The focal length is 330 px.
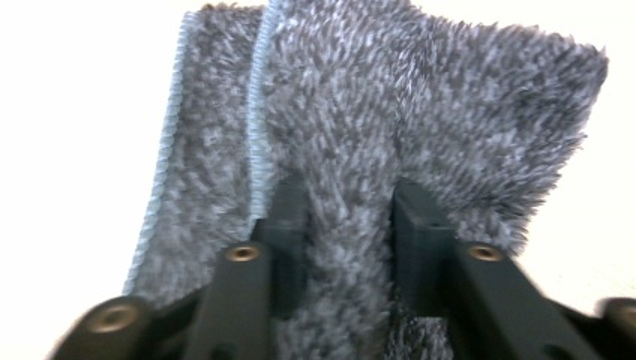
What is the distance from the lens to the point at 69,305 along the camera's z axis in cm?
11.0

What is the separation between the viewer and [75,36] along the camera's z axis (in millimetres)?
136

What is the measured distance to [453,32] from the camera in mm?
104

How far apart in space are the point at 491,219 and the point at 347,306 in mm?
49

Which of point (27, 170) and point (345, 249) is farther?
point (27, 170)

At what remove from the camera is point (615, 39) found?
0.136m

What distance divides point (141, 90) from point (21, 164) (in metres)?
0.056

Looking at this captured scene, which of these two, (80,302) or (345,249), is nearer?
(345,249)

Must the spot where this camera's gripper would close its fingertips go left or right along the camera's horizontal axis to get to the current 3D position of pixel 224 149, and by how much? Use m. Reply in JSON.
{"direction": "left", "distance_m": 0.038}

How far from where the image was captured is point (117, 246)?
0.314ft

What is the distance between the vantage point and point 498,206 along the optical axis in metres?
0.094

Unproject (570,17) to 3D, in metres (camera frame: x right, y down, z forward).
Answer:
(0.108, -0.070, 0.139)

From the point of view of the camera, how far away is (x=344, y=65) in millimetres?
101

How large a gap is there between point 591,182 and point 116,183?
0.555 ft

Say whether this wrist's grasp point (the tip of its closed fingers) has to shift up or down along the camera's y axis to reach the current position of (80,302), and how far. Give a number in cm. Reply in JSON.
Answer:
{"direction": "down", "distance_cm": 3.4}

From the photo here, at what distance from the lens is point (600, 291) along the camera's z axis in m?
0.112

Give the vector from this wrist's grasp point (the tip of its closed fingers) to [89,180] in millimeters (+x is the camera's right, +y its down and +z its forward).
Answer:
(-95, -6, 10)

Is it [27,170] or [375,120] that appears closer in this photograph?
[375,120]

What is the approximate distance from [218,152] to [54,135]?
0.252 ft

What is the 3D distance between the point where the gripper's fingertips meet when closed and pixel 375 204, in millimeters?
25

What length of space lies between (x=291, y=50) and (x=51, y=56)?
0.349 feet

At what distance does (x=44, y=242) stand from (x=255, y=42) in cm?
10.4

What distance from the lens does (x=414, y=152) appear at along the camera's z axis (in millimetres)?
97

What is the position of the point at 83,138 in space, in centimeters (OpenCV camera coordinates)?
(-9.1, -1.6, 12.6)

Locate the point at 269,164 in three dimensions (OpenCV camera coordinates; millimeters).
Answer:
(-14, -5, 97)
